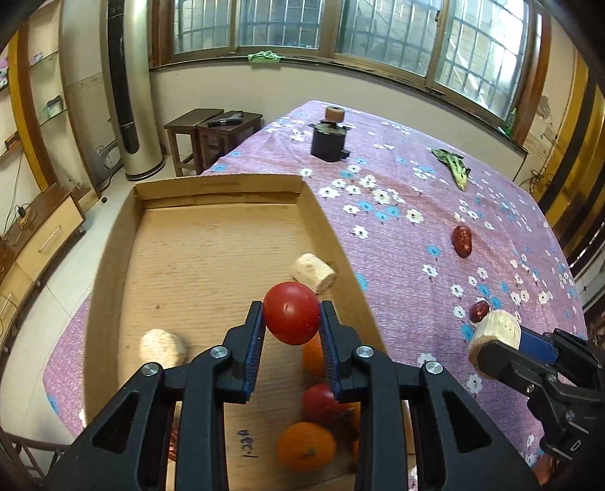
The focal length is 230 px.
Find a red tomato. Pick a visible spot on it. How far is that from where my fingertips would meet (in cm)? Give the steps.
Where the fingertips would meet: pixel (290, 308), depth ≈ 13.1 cm
Red tomato: pixel (290, 306), depth ≈ 10.5 cm
Ahead = object depth - fingertip depth = 10.5 - 13.1 = -2.6 cm
Right of the fingertips ≈ 0.0 cm
Down from the fingertips ≈ -0.8 cm
Straight-line distance = √(ahead² + right² + down²) = √((-2.6)² + 0.0² + (-0.8)²) = 2.7 cm
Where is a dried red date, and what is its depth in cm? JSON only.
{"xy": [461, 236], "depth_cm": 25.9}
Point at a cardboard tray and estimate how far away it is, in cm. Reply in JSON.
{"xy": [194, 249], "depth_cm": 21.6}
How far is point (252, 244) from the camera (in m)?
0.234
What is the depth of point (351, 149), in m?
0.427
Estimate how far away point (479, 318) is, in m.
0.189
